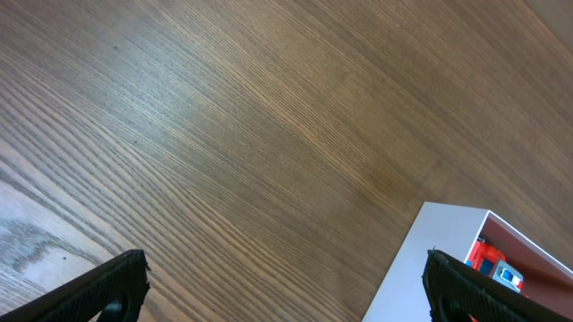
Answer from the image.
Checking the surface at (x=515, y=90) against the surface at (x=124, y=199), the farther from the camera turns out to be the surface at (x=515, y=90).
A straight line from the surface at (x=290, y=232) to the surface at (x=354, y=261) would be 86 millimetres long.
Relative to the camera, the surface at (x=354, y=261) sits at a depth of 341 millimetres.
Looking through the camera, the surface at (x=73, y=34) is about 284 millimetres away.
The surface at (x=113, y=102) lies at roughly 290 millimetres from the camera.
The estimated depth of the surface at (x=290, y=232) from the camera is 325 millimetres.
